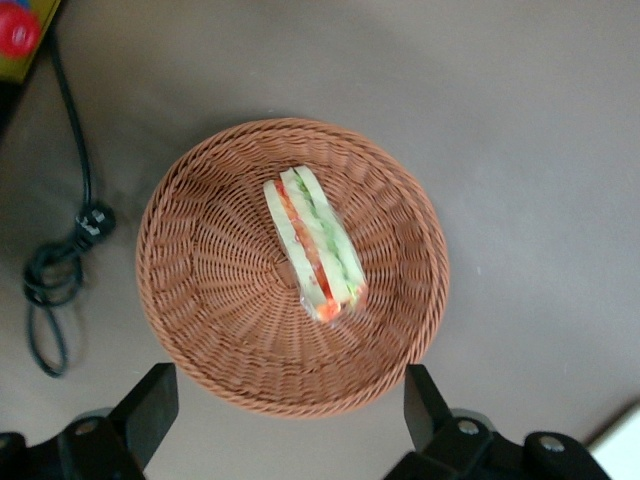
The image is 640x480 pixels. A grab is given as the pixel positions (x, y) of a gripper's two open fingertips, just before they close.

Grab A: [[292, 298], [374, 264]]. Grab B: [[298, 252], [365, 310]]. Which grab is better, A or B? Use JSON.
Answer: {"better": "A", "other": "slips"}

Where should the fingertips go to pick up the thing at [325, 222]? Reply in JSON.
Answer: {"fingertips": [[276, 279], [374, 238]]}

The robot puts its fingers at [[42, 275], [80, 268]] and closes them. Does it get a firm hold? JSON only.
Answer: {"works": false, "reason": "finger_hits_object"}

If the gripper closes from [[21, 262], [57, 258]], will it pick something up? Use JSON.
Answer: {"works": false, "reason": "slips"}

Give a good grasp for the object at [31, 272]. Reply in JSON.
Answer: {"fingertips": [[19, 276], [58, 272]]}

